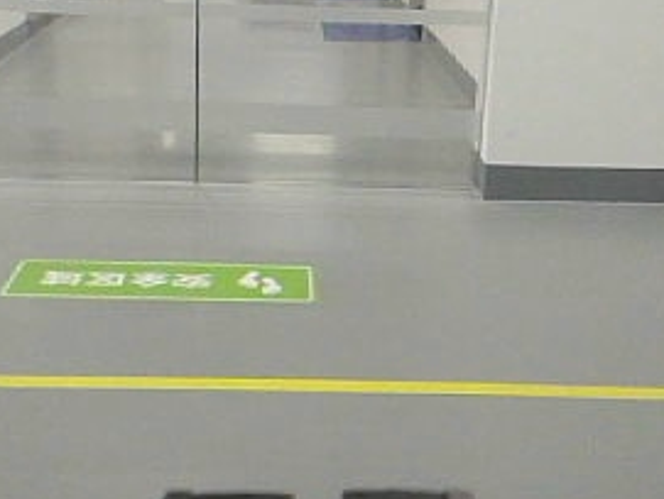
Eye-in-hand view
- viewer distance to pixel [591, 74]: 3.77 metres.
- proximity winner pixel [334, 448] vs pixel [606, 277]: Pixel [334, 448].
- pixel [525, 113] to pixel [334, 448] dist: 1.89 metres.
- larger camera distance pixel [528, 289] or pixel [525, 113]: Pixel [525, 113].
- estimated 3D distance, pixel [488, 448] to pixel [336, 412]: 0.30 metres.
- pixel [488, 448] camera depth: 2.21 metres.
- pixel [336, 412] depth: 2.33 metres.
